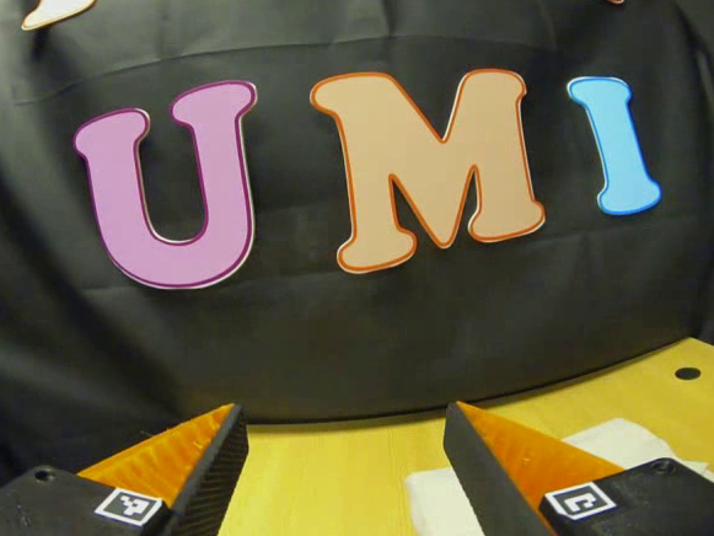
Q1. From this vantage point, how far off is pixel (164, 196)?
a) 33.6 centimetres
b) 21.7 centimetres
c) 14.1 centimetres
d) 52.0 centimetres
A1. d

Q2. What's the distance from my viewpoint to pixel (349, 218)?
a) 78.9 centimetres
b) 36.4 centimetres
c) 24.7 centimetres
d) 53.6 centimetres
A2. d

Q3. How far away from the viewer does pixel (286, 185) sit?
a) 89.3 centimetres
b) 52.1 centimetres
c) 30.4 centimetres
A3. b

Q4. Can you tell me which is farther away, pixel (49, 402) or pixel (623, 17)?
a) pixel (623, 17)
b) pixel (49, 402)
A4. b

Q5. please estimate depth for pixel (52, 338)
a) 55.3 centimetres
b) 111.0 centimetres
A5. a

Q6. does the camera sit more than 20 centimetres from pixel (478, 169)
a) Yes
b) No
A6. a

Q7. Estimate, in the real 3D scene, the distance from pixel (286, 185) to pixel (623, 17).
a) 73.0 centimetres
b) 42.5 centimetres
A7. a

